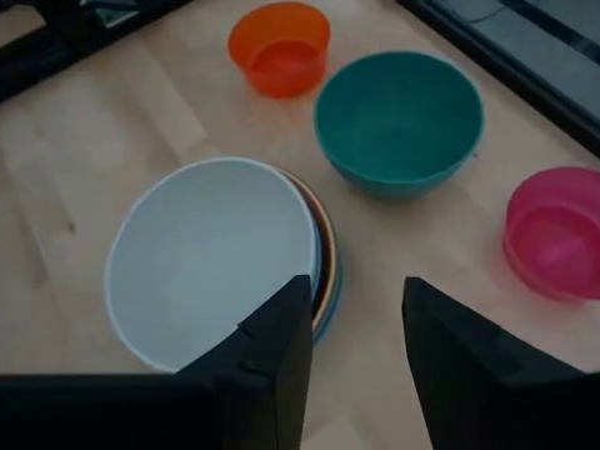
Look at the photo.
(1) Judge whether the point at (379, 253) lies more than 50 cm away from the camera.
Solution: no
